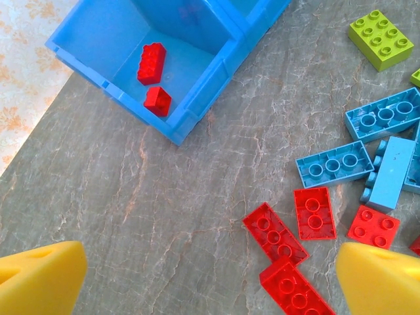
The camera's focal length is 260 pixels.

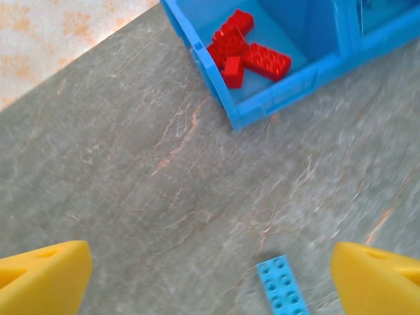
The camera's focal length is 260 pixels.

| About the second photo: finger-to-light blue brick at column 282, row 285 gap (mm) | 200 |
